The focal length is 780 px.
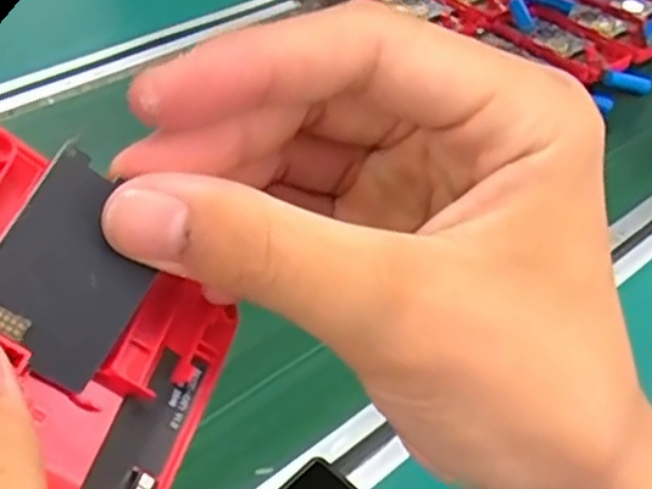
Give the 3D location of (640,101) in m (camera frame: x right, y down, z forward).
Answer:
(0.289, -0.131, 0.720)

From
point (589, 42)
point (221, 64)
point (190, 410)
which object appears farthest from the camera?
point (589, 42)

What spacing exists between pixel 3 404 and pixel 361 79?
90 millimetres

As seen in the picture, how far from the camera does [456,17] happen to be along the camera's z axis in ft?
2.565

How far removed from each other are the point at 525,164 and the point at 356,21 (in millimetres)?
46

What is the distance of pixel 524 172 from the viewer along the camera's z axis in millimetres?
162

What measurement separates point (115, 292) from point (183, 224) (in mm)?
22

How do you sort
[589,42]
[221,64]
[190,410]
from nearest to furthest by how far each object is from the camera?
[221,64], [190,410], [589,42]

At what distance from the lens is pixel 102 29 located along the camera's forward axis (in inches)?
39.54

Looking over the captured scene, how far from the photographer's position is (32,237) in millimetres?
150

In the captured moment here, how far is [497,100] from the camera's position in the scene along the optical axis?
159 mm

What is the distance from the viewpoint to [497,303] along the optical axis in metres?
0.155

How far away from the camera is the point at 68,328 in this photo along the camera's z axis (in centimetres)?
15.6

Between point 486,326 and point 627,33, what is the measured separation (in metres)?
0.707

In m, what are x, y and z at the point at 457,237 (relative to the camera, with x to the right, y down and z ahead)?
(0.027, -0.002, 0.161)

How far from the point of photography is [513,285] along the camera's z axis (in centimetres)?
15.8

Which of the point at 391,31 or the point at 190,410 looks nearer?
the point at 391,31

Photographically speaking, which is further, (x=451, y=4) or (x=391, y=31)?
(x=451, y=4)

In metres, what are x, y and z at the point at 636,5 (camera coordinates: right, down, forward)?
(0.322, -0.248, 0.814)

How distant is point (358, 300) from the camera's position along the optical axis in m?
0.148

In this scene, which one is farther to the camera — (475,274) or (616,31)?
(616,31)
